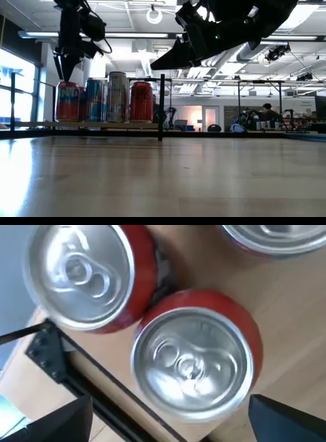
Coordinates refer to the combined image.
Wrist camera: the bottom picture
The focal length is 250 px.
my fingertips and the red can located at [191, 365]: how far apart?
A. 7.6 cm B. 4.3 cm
B. 4.3 cm
